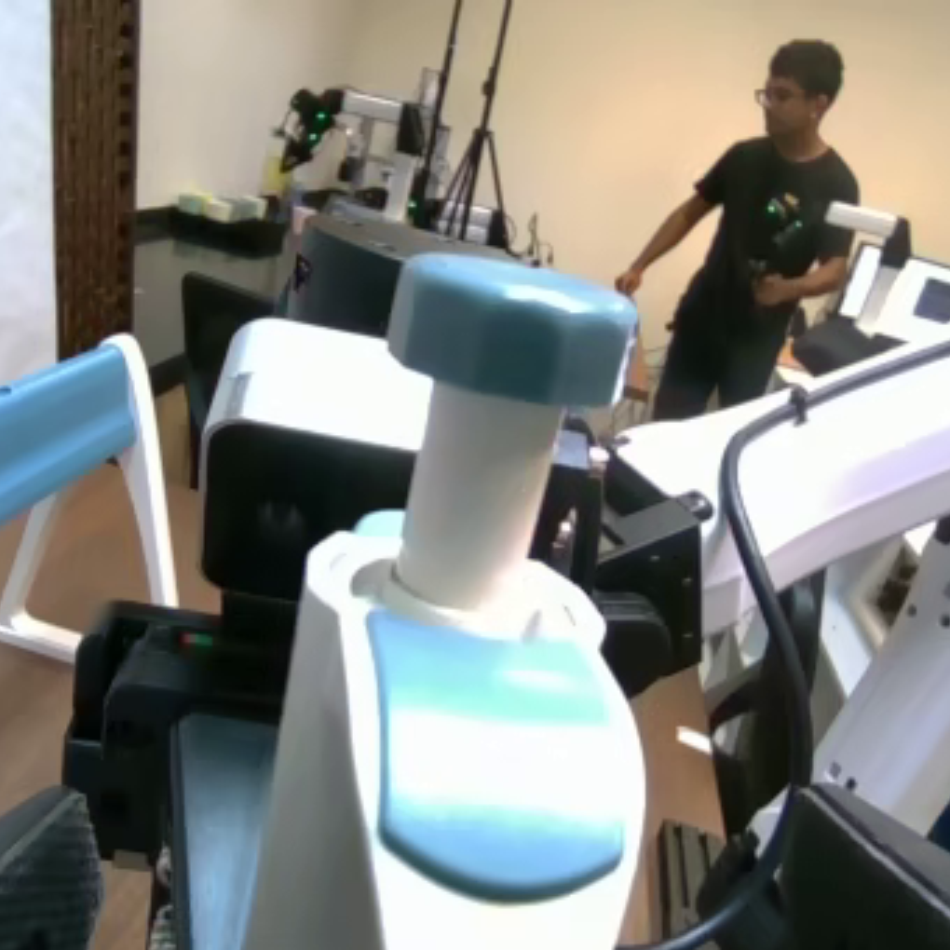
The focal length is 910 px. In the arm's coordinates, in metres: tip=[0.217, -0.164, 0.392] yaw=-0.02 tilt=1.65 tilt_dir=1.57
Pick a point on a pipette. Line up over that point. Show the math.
Pipette: pixel (465, 697)
Spot straight below the gripper: (420, 842)
Error right in the image ≈ -0.003 m
Error up in the image ≈ -0.013 m (as if seen from straight overhead; perspective puts the point's pixel above the landing spot)
Image right, in the arm's axes = (cos(yaw), sin(yaw)) = (cos(-0.02), sin(-0.02)) = (1.000, -0.020)
Image up, in the arm's axes = (-sin(yaw), cos(yaw)) = (0.020, 1.000)
Move = error right · image right + error up · image up = -0.003 · (1.000, -0.020) + (-0.013) · (0.020, 1.000) = (-0.003, -0.013) m
Goal = tip + move = (0.217, -0.164) + (-0.003, -0.013) = (0.214, -0.177) m
Distance to move = √((-0.003)² + (-0.013)²) = 0.013 m
Lined up before the move (within 0.02 m)? 0.013 < 0.02, so yes
